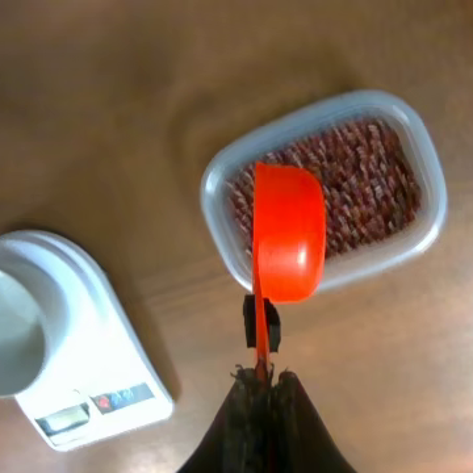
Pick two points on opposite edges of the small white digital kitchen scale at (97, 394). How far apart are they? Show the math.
True size: about 22.5 cm
Edges: (5, 235), (113, 435)
Size in pixels = sqrt((113 - 5)^2 + (435 - 235)^2) = 227 px
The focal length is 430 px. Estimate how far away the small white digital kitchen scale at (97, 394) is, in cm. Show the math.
Distance from the camera = focal length * true size / size in pixels = 430 * 22.5 / 227 = 42.6 cm
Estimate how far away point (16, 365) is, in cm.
39.6
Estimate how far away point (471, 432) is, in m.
0.388
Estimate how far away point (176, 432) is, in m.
0.439
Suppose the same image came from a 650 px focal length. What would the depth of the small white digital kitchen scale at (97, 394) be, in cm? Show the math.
Distance from the camera = focal length * true size / size in pixels = 650 * 22.5 / 227 = 64.4 cm
